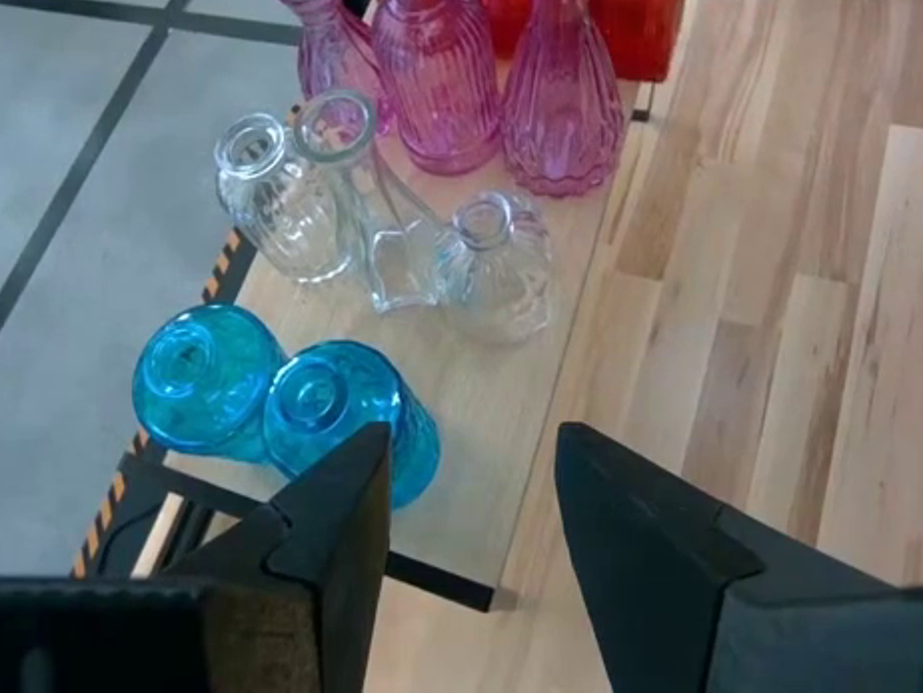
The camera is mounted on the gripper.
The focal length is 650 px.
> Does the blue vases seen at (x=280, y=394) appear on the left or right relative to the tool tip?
Left
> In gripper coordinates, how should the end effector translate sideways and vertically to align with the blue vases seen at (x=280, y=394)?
2.6 inches to the left and 2.0 inches down
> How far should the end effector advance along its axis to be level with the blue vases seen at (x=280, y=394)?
~5.2 inches
